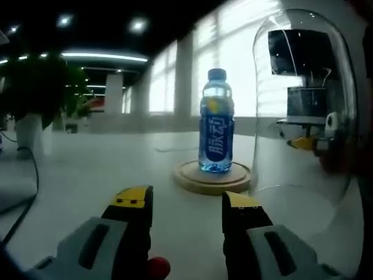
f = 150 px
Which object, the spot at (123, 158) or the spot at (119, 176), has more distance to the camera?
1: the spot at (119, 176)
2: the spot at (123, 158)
2
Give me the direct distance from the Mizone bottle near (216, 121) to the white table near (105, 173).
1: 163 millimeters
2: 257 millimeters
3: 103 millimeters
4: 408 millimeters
2
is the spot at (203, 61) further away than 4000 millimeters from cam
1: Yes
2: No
2
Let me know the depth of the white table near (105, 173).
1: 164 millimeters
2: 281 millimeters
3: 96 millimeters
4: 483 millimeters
2
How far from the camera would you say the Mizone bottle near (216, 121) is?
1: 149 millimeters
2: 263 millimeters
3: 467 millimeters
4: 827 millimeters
2
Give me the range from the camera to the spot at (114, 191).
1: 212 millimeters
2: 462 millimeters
1
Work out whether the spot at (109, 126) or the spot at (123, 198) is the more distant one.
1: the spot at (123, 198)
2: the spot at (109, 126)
2
